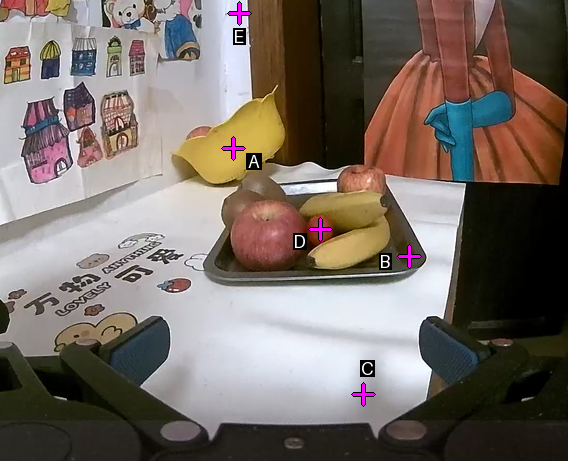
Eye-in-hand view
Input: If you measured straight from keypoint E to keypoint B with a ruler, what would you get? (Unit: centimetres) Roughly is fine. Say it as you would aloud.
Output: sixty-seven centimetres
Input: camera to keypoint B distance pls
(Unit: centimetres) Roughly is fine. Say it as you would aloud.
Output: thirty-five centimetres
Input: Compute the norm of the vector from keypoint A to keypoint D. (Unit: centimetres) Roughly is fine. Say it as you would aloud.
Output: thirty-two centimetres
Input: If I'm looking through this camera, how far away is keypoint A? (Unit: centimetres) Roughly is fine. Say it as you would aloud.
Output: sixty centimetres
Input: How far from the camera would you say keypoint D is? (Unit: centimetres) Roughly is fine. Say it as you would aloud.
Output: thirty-four centimetres
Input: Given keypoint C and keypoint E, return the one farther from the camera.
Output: keypoint E
